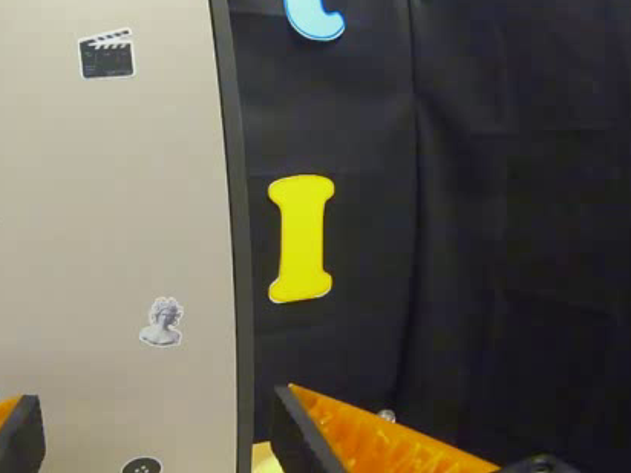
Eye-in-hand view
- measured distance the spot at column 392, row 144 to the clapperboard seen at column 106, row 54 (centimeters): 88.0
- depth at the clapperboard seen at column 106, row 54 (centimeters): 36.5
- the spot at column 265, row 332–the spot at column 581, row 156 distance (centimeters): 76.8
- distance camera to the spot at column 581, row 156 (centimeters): 78.2
